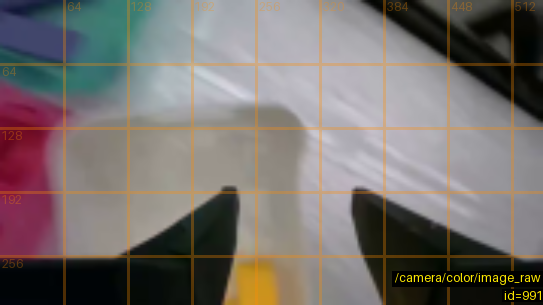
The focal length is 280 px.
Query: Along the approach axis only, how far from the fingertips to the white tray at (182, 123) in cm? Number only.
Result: 13.4
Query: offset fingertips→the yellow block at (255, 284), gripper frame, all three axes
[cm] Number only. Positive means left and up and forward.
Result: (2.3, -13.9, 9.1)
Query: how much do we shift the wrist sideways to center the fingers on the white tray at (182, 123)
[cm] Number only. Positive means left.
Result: 8.5
